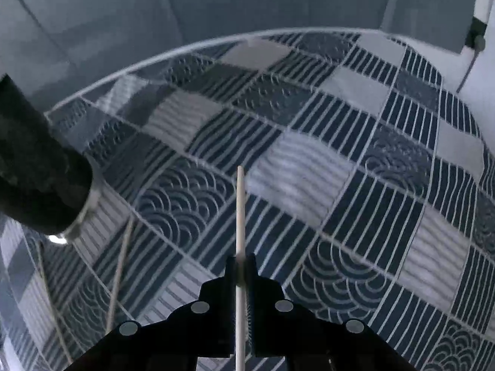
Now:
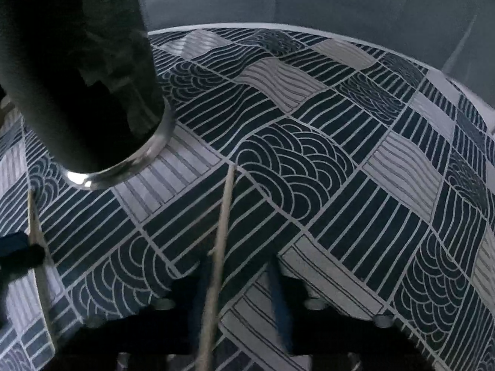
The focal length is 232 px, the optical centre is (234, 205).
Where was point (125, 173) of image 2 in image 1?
[78, 229]
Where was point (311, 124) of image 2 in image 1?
[200, 156]
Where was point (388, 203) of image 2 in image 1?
[266, 216]
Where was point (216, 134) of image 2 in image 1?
[127, 187]
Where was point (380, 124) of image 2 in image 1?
[274, 128]
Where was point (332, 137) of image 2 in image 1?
[216, 164]
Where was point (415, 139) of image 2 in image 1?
[318, 130]
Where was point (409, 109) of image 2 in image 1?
[320, 95]
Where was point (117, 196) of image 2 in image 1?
[76, 247]
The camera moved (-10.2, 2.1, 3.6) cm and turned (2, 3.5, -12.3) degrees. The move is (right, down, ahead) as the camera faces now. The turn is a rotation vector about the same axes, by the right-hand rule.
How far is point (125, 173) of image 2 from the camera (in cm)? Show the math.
Match in image 1: (78, 229)
Lens distortion: too large to triangulate
Depth by eye ≈ 15.9 cm
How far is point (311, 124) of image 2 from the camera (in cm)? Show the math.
Match in image 1: (200, 156)
Lens distortion: too large to triangulate
Depth by eye ≈ 17.9 cm
